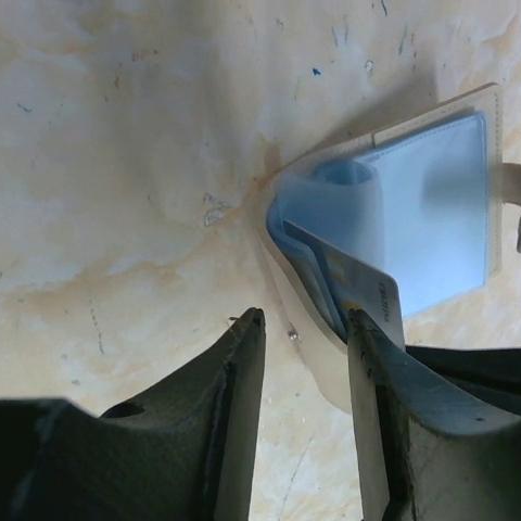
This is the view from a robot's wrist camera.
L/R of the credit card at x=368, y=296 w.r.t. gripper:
Right
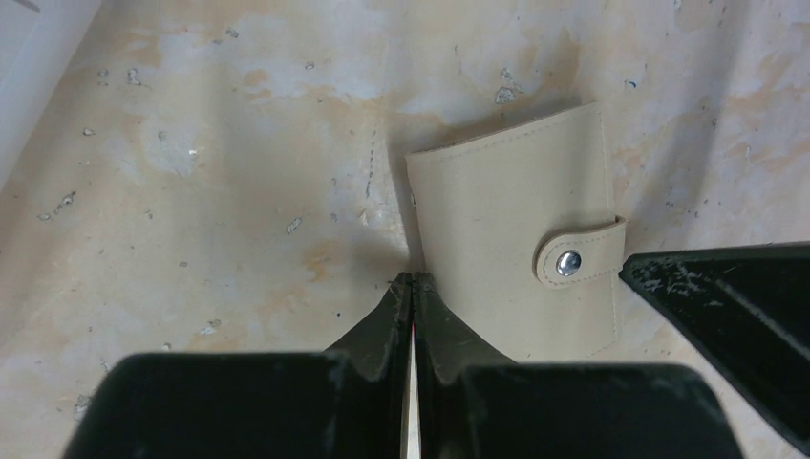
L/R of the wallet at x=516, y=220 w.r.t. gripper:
Right
